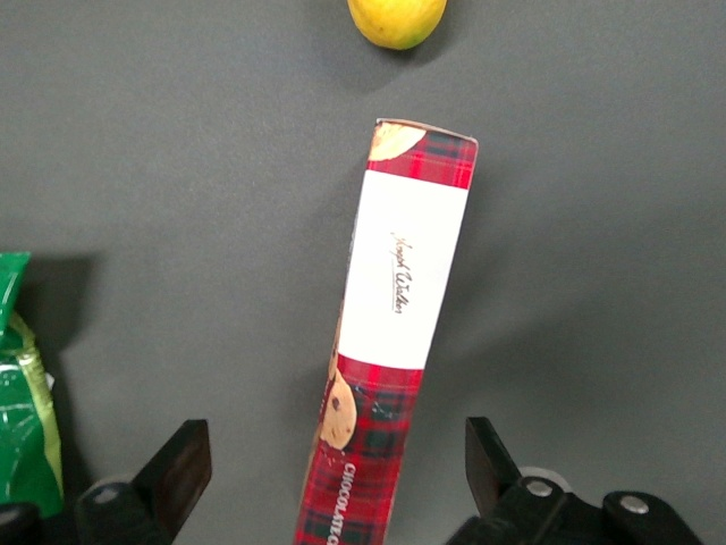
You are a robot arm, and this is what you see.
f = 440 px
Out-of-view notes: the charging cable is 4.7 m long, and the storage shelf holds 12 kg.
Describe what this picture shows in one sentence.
A long red tartan cookie box with a white label lies on a grey surface, with a yellow fruit at the top, a shiny green packet at the left and two black gripper fingers at the bottom.
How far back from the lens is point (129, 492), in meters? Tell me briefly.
Roughly 0.106 meters.
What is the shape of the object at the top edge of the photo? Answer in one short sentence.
The part that's visible is rounded.
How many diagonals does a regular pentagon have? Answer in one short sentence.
A regular pentagon has five diagonals.
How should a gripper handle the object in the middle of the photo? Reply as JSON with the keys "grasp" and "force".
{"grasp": "close the jaws across its narrow side, near the middle of its length", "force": "gentle, so the cardboard and its contents aren't crushed"}
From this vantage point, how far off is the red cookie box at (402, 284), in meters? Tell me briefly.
Around 0.170 meters.
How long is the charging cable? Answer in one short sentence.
The charging cable is 4.7 m long.
